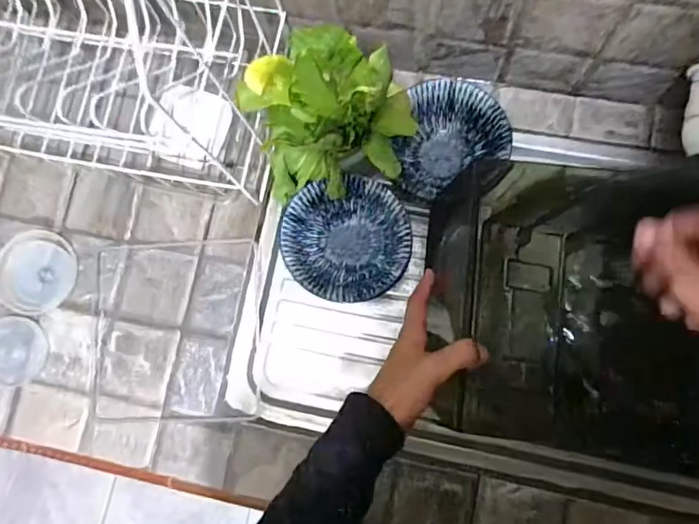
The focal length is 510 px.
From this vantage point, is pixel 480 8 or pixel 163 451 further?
pixel 163 451

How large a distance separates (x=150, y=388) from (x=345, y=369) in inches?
9.84

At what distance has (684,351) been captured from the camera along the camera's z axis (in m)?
0.569

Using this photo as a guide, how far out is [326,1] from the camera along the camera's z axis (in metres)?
0.591

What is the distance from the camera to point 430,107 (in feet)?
2.069

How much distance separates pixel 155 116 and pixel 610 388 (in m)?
0.671

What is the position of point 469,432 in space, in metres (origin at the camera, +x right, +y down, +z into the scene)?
(0.144, 0.204, 0.604)

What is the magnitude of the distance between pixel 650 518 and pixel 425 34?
617mm

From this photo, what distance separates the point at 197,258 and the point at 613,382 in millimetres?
540

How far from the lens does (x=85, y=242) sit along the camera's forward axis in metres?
0.689

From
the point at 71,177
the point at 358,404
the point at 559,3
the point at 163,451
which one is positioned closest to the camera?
the point at 358,404

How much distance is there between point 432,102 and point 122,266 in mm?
453

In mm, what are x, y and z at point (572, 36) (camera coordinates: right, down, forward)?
(244, -246, 551)

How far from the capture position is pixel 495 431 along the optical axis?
1.974ft

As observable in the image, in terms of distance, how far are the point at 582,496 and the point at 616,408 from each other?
11.0 cm

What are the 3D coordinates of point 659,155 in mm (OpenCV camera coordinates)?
(377, -130, 609)

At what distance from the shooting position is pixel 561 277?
0.612 m

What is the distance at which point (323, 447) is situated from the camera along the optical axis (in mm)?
436

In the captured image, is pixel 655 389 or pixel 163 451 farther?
pixel 163 451

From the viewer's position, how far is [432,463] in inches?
23.64

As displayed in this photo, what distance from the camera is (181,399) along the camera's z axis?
0.646m

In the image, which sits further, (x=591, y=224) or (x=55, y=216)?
(x=55, y=216)

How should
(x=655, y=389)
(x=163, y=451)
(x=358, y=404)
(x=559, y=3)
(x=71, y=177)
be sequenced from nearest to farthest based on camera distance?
1. (x=358, y=404)
2. (x=559, y=3)
3. (x=655, y=389)
4. (x=163, y=451)
5. (x=71, y=177)
